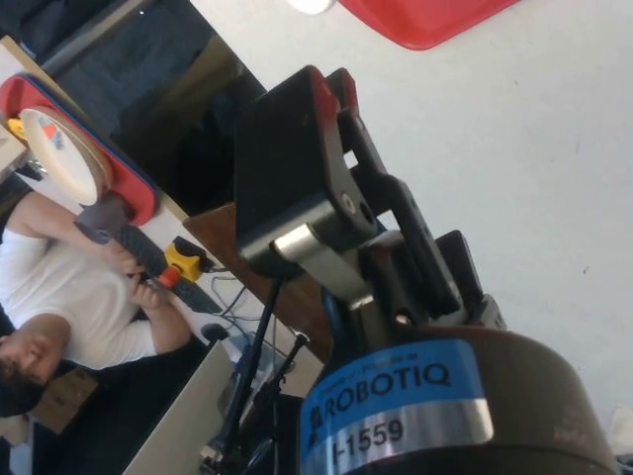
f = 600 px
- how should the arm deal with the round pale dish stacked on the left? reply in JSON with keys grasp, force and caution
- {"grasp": "pinch the rim from the side", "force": "gentle", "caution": "keep it level and stay clear of the person nearby"}
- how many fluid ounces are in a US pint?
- There are 16 US fluid ounces in a US pint.
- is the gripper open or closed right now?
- Looks closed, or nearly so
- How much distance lies between the tray at (425, 15) and the white shirt at (69, 297), point to point?
- 1.59 m
- Does the camera see pixel (57, 140) at a greater distance than the tray at (425, 15)?
- Yes
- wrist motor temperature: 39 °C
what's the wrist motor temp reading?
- 39 °C
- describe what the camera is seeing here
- A dark gripper hangs over a pale work surface with part of something red at the top edge, while a person in a white shirt holds a device with a red and yellow part off to the left.
